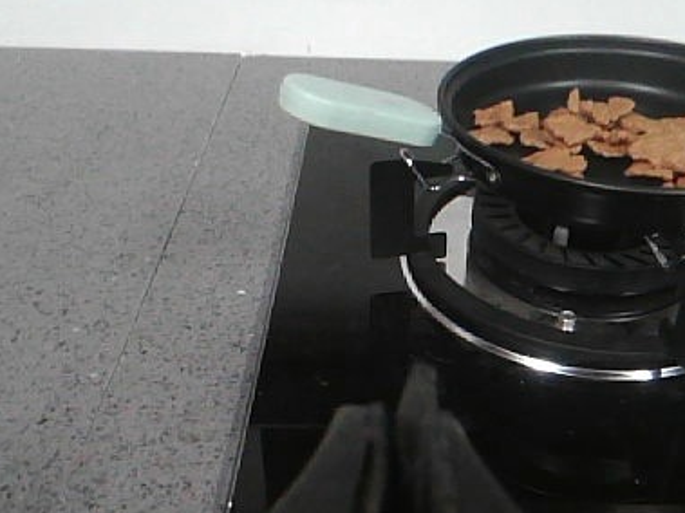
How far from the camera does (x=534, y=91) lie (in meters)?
0.452

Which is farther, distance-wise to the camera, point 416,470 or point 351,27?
point 351,27

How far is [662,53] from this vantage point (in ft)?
1.467

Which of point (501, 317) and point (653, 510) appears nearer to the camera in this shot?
point (653, 510)

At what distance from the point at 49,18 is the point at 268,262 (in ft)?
1.095

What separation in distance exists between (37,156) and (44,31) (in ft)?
0.580

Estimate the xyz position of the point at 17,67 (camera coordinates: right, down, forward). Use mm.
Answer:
(-227, -132, 646)

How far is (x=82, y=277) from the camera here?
0.434m

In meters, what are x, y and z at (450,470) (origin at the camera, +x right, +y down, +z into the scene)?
(0.012, 0.024, 0.098)

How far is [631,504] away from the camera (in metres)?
0.308

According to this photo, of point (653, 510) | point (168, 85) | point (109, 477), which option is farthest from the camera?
point (168, 85)

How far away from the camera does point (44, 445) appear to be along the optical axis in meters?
0.345

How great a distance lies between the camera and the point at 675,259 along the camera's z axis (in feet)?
1.096

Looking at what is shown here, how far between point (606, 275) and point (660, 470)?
3.42 inches

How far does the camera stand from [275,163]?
531mm

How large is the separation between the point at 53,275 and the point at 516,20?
1.258 feet

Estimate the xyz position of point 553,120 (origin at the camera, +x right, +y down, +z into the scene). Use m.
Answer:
(0.097, -0.063, 0.402)

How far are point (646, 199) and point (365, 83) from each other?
1.103ft

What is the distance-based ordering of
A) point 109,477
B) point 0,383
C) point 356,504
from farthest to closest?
1. point 0,383
2. point 109,477
3. point 356,504

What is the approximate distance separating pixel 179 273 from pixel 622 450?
223 millimetres

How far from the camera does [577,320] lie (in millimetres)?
374

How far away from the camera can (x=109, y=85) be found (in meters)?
0.620

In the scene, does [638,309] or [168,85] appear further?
[168,85]
